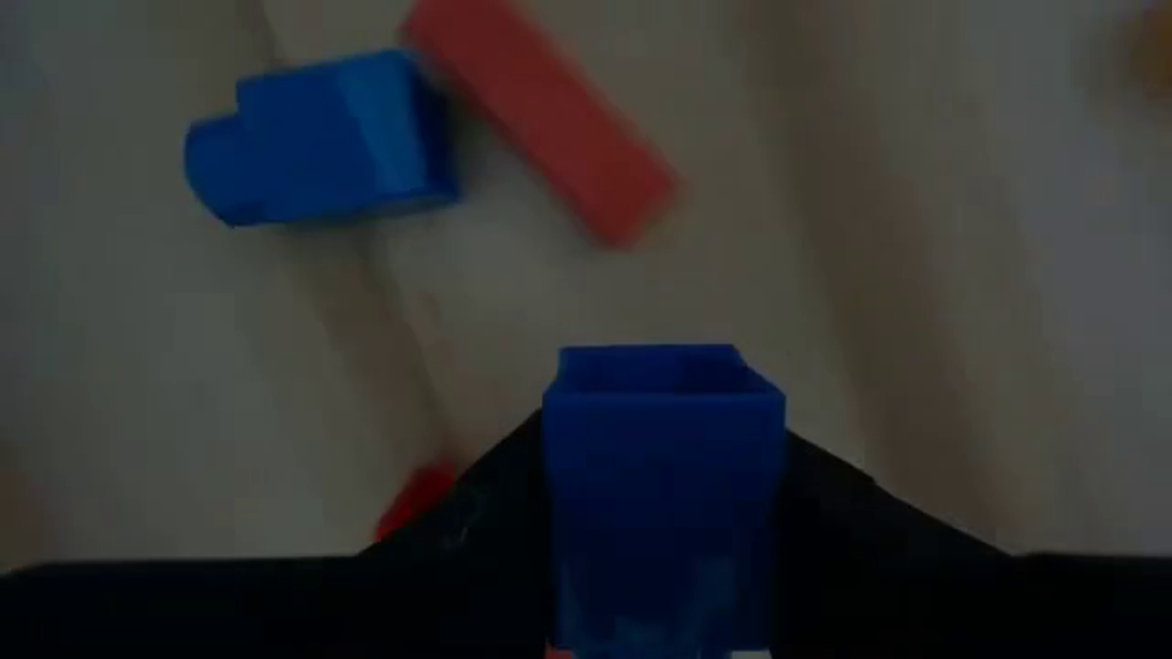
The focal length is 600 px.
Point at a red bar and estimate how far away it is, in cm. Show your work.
Location: (535, 114)
Edges: (505, 140), (577, 72)
Span in the image = √((577 − 505)² + (140 − 72)²) = 99 px
Real span ≈ 2.5 cm
Depth = focal length × real span / span in the image = 600 × 2.5 / 99 = 15.2 cm
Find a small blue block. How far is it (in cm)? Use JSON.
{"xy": [669, 460], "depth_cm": 7.8}
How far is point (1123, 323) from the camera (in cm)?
16.0
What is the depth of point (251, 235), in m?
0.166
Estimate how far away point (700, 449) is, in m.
0.078
